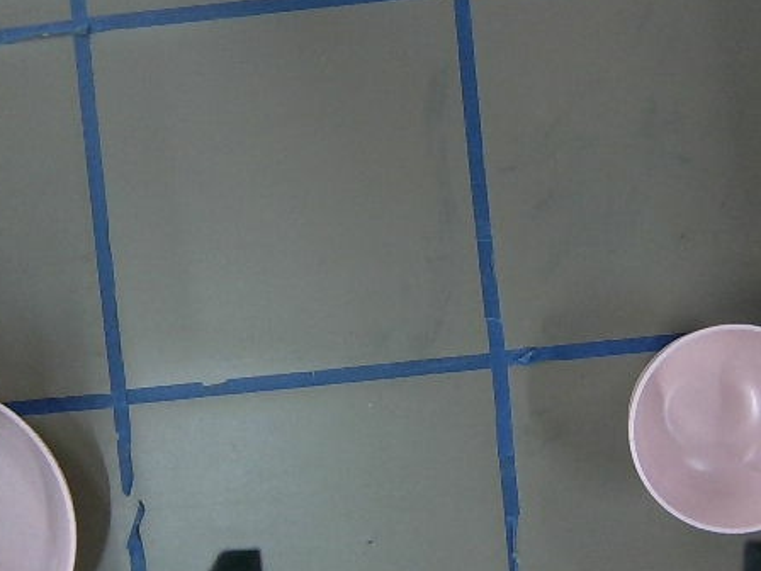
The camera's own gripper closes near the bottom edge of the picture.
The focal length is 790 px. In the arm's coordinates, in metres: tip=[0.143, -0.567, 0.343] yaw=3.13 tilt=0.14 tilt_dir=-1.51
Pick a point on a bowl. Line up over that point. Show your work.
Bowl: at (732, 427)
Going straight down, the gripper lands at: (471, 388)
Gap right in the picture ≈ 0.163 m
Gap up in the picture ≈ -0.027 m
Picture right, in the arm's axes = (cos(yaw), sin(yaw)) = (cos(3.13), sin(3.13)) = (-1.000, 0.012)
Picture up, in the arm's axes = (-sin(yaw), cos(yaw)) = (-0.012, -1.000)
Move = gap right · picture right + gap up · picture up = 0.163 · (-1.000, 0.012) + (-0.027) · (-0.012, -1.000) = (-0.163, 0.029) m
Goal = tip + move = (0.143, -0.567) + (-0.163, 0.029) = (-0.020, -0.538) m
Distance to move = √((-0.163)² + 0.029²) = 0.166 m
Lined up to begin with (within 0.02 m)? 0.166 ≥ 0.02, so no
